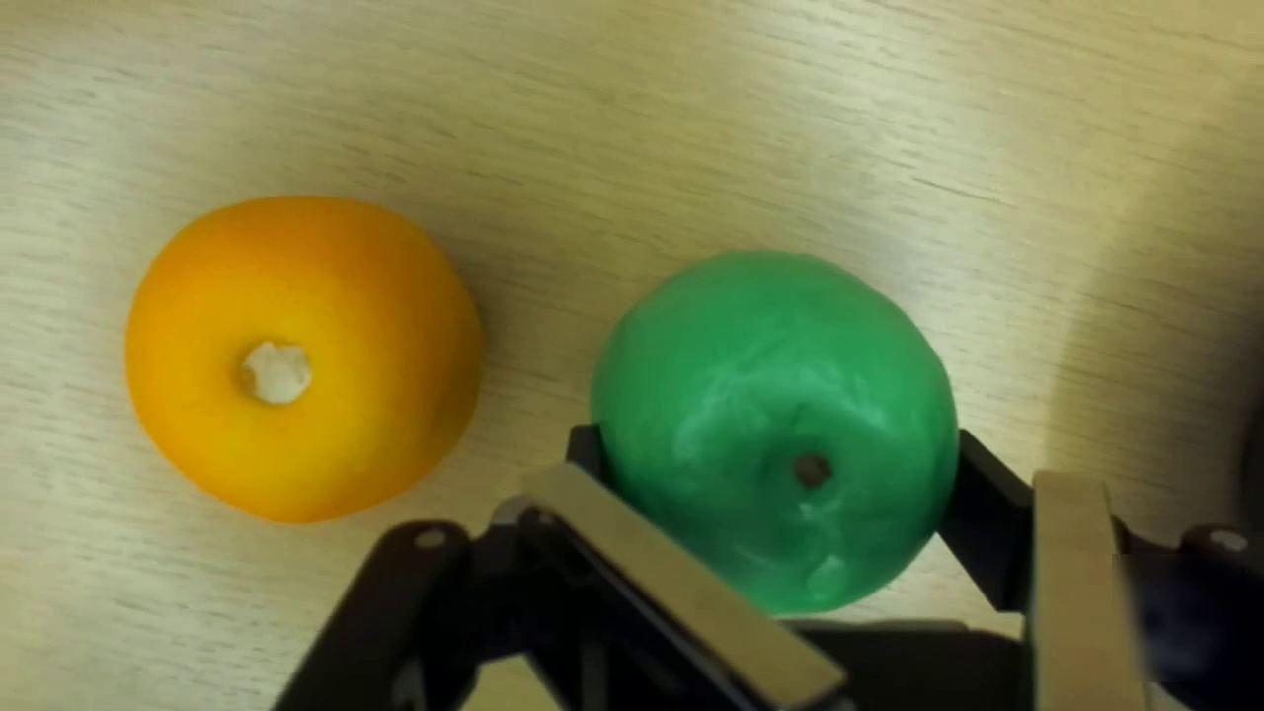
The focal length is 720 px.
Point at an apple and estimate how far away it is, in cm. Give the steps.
Pixel: (775, 395)
Edge pixels: (639, 303), (929, 540)
Apparent size = sqrt((929 - 639)^2 + (540 - 303)^2) = 375 px
Actual size ≈ 7.1 cm
Depth = focal length * actual size / apparent size = 720 * 7.1 / 375 = 13.6 cm
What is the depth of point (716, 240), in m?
0.20
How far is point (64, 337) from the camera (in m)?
0.21
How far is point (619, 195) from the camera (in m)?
0.20
